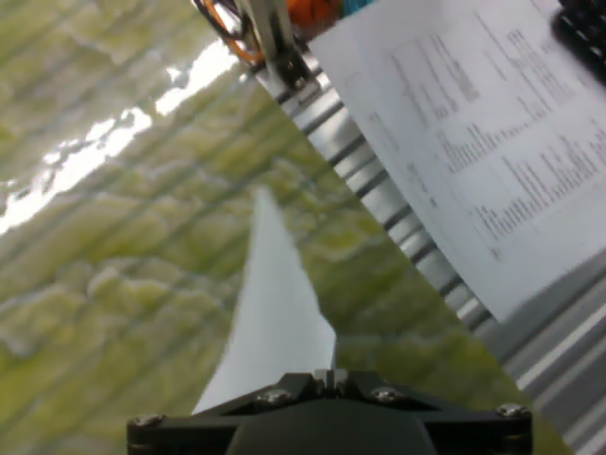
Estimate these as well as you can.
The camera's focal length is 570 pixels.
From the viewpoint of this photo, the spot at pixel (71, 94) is 55.1 centimetres away.
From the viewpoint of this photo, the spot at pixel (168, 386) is 50.6 centimetres away.
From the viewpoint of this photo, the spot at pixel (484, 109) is 52.2 centimetres away.
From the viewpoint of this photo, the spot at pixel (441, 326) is 49.8 centimetres away.
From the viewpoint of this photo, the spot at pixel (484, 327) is 49.7 centimetres away.
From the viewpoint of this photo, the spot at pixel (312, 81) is 53.3 centimetres away.
